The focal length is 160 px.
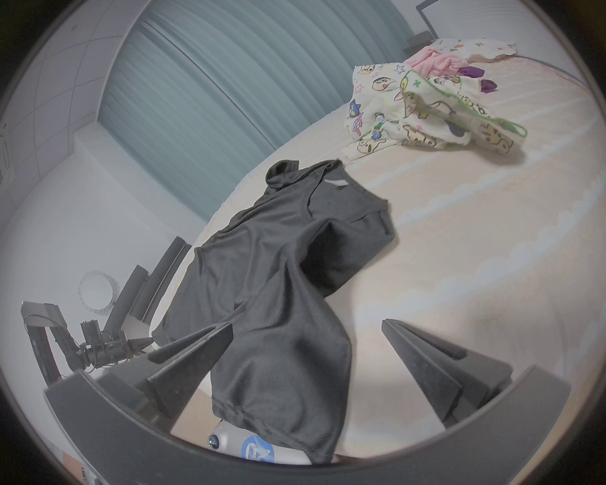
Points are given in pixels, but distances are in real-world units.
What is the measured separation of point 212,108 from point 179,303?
1789mm

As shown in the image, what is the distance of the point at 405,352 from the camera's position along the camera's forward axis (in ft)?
0.201

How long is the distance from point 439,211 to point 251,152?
1.830m

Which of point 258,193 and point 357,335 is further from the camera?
point 258,193

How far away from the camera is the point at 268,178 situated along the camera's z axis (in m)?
0.366

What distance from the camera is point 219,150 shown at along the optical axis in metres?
1.543

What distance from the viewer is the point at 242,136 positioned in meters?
1.426

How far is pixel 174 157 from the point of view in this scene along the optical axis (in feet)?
5.139

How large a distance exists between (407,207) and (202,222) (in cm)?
272.2

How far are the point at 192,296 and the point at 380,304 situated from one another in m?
0.414

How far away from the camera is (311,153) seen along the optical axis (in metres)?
0.465

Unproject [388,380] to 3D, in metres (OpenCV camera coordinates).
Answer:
(0.050, 0.080, 0.071)

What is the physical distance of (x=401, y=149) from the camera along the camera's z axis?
0.198m

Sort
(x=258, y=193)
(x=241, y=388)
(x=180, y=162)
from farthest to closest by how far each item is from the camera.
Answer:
(x=180, y=162), (x=258, y=193), (x=241, y=388)

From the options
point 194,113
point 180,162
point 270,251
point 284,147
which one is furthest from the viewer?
point 180,162

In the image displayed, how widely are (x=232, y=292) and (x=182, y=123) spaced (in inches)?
83.09

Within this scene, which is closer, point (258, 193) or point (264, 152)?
point (258, 193)

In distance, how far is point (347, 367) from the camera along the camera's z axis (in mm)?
91

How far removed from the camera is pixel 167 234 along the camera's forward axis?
185.0 centimetres

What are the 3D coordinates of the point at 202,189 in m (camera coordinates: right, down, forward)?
(-1.363, -0.721, 1.948)

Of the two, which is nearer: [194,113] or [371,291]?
[371,291]

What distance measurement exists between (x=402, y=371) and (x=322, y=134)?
71.5 cm

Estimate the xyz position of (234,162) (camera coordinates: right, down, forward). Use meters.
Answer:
(-0.771, -0.903, 1.647)
